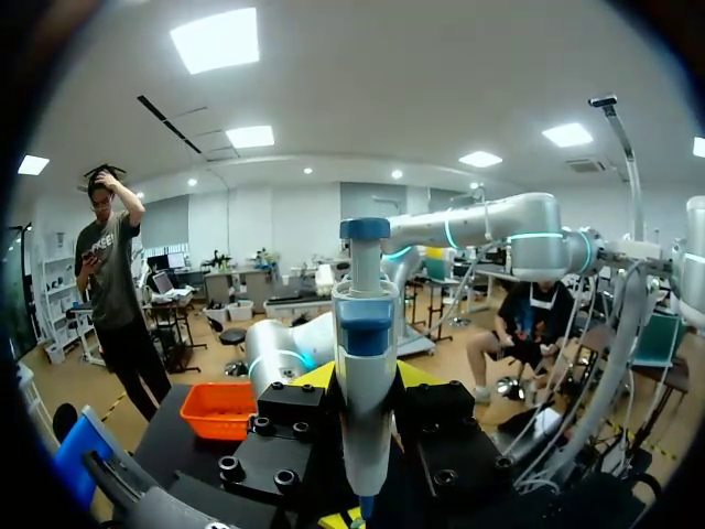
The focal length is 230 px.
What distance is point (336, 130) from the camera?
8.572ft

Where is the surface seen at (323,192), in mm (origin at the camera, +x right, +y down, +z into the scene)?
(-931, -1898, 5023)

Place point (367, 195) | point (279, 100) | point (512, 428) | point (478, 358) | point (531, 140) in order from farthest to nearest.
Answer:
point (367, 195), point (531, 140), point (279, 100), point (478, 358), point (512, 428)

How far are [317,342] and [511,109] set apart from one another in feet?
9.466

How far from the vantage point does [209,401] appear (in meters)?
0.490

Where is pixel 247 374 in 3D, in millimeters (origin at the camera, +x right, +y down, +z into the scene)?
(-1142, 958, 1939)

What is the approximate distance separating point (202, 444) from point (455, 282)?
2.598 meters

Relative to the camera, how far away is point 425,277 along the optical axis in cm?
269.3

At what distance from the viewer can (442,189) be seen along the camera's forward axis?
5.863 meters

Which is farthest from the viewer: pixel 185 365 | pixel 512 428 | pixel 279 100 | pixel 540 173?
pixel 540 173

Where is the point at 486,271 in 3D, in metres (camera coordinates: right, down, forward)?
(1.770, -0.063, 3.081)

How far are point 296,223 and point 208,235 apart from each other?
83.34 inches

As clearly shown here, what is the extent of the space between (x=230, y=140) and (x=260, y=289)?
238.2 cm

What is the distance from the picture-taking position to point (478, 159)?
3.346 metres

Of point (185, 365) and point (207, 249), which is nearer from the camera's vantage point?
point (185, 365)

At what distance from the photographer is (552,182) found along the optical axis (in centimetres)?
398.4

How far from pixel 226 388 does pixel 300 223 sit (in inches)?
188.07

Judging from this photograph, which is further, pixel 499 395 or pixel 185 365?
pixel 185 365

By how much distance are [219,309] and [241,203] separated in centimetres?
243.2

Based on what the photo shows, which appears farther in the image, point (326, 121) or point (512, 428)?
point (326, 121)

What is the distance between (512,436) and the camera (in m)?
0.715

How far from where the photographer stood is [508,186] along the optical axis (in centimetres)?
471.4

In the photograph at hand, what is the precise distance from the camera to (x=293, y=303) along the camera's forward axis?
1.685 meters
